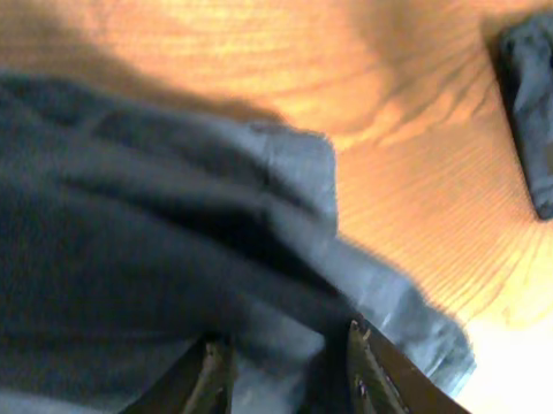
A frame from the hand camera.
the black garment seen at column 123, row 216 distance (gripper tips): 8.1cm.
